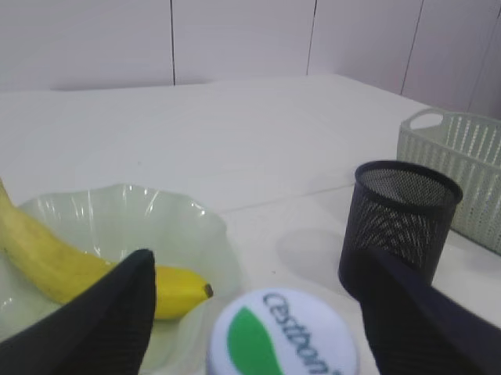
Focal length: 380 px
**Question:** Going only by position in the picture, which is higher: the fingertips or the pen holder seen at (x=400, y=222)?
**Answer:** the pen holder seen at (x=400, y=222)

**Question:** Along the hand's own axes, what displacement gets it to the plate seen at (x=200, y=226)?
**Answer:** 4.9 centimetres to the left; 9.6 centimetres down; 20.6 centimetres forward

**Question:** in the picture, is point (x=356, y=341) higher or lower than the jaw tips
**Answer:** lower

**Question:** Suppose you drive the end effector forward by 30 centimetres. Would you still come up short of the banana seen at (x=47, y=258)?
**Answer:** no

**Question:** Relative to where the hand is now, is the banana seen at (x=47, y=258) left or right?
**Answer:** left

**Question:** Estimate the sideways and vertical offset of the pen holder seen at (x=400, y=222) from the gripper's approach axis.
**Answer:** 11.0 centimetres to the right; 6.5 centimetres down

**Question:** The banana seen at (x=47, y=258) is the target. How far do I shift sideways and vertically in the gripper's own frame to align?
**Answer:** 16.0 centimetres to the left; 9.5 centimetres down

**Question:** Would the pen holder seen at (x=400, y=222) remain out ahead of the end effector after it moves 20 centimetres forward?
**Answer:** no

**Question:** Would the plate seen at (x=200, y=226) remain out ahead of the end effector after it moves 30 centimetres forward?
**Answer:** no

